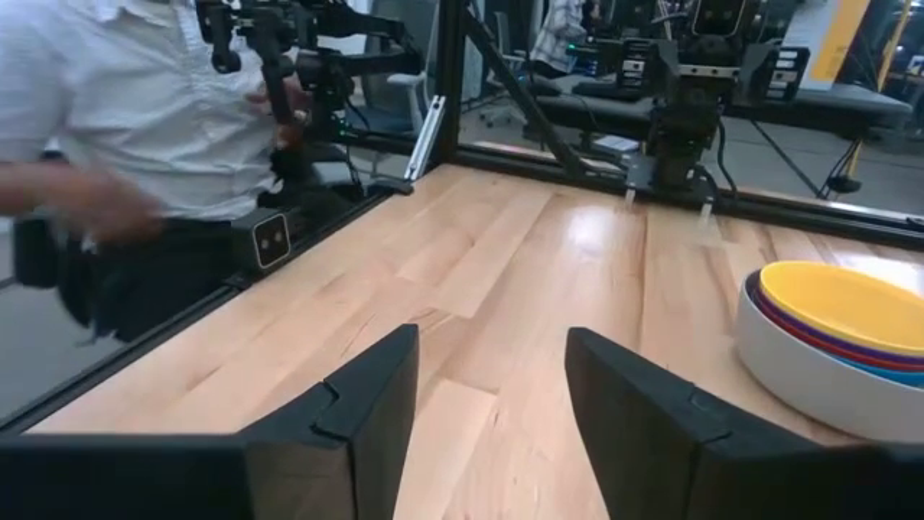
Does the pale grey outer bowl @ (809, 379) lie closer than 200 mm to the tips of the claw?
no

